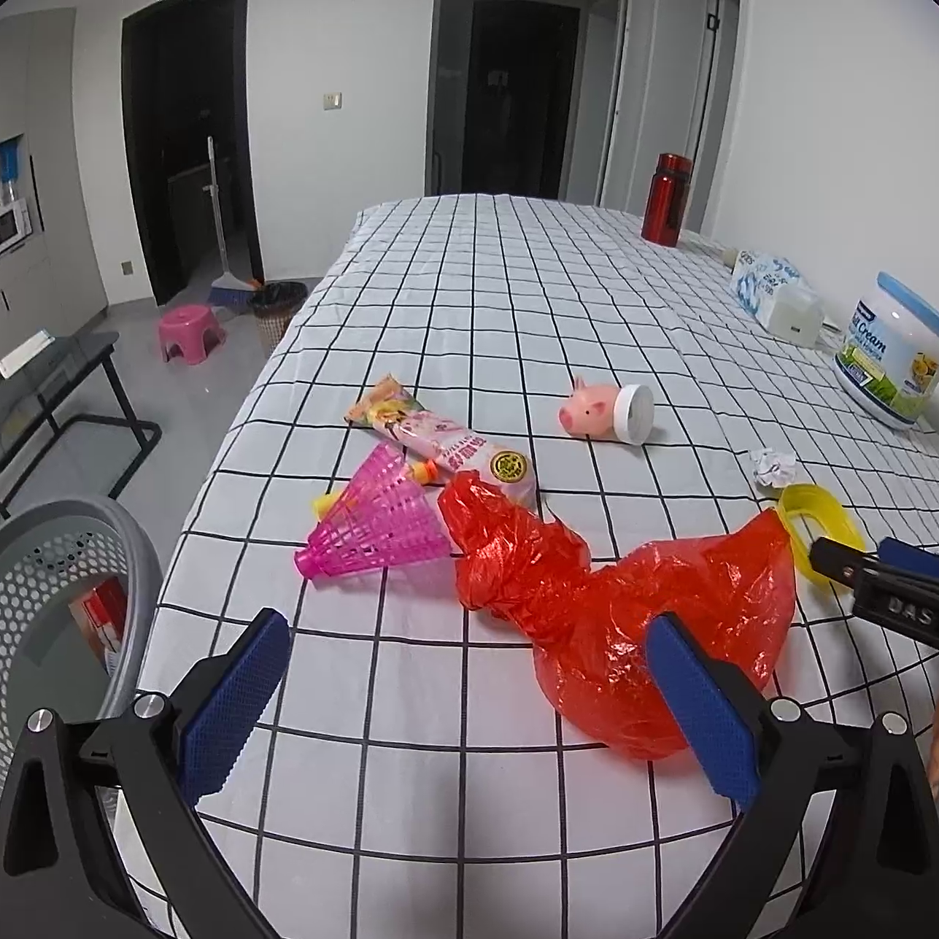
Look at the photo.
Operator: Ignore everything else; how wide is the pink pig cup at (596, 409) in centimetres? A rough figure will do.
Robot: 3 centimetres
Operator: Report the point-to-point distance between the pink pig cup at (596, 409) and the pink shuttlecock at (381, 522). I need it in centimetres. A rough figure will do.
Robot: 15 centimetres
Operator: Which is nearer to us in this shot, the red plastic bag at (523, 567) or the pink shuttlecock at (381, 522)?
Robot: the red plastic bag
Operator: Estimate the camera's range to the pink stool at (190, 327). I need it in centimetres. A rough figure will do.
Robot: 157 centimetres
